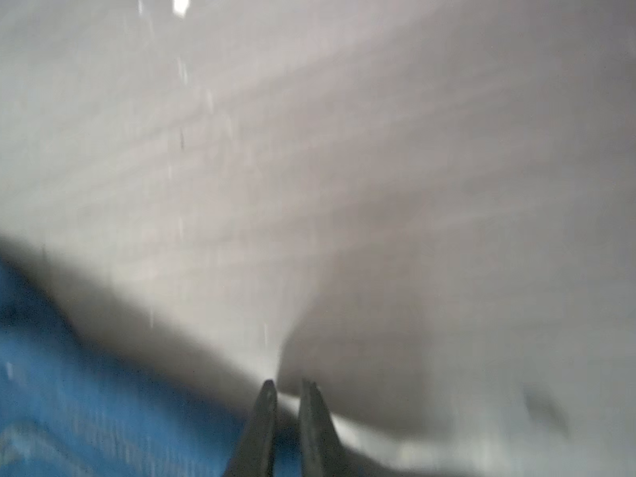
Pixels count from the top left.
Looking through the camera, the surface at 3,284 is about 12 centimeters away.
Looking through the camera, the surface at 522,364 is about 9 centimeters away.
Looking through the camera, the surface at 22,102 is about 12 centimeters away.
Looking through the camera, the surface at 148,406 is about 10 centimeters away.
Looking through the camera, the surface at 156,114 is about 11 centimeters away.
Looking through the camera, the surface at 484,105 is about 8 centimeters away.
